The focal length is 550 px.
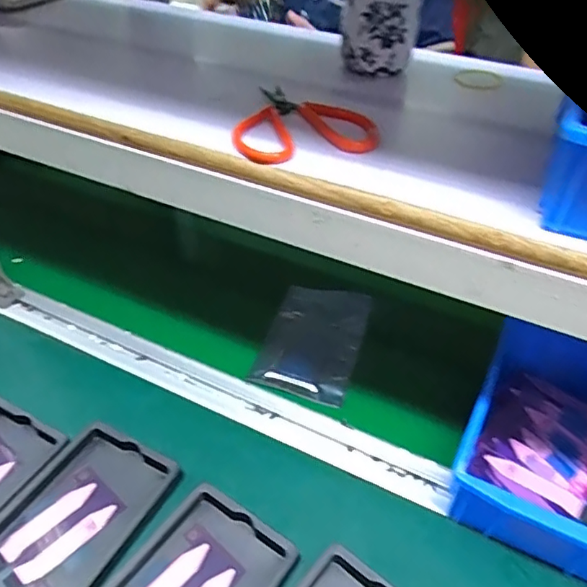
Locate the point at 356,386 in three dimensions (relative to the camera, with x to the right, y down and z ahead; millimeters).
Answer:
(59, 87, 517)

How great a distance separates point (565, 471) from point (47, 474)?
0.405 metres

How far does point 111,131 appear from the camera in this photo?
15.93 inches

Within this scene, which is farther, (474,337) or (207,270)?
(207,270)

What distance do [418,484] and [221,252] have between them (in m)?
0.530

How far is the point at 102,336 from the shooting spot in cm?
55.8

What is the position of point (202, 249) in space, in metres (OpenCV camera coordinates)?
(-0.144, -0.071, 0.875)

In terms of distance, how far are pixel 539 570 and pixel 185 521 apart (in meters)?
0.254

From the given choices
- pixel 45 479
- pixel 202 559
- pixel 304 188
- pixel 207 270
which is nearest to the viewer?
pixel 304 188

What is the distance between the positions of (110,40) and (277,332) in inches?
15.52

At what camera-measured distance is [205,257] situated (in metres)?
0.888

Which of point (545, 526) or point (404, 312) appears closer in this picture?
point (545, 526)

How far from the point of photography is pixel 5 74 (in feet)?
1.922

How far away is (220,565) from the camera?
0.385 m

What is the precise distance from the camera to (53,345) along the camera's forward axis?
54.9cm

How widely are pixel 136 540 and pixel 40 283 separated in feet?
1.207

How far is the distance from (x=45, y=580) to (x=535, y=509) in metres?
0.334

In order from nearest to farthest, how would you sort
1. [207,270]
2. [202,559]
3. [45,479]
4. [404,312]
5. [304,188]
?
[304,188]
[202,559]
[45,479]
[404,312]
[207,270]

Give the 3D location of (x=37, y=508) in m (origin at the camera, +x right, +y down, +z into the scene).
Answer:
(-0.192, 0.161, 0.411)

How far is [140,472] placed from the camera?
430 millimetres

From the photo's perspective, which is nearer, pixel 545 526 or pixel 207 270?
pixel 545 526

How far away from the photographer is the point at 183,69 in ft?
2.376

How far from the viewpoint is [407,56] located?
48.7 centimetres
